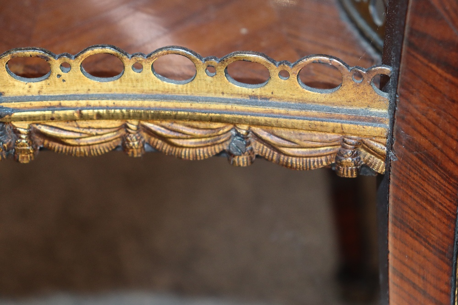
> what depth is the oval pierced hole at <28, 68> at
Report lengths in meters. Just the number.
0.401
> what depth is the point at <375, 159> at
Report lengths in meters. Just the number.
0.363
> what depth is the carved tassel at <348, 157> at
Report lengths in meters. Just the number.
0.363
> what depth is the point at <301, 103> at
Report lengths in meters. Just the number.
0.356
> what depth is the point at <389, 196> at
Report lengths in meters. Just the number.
0.367
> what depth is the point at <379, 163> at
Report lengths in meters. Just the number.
0.363
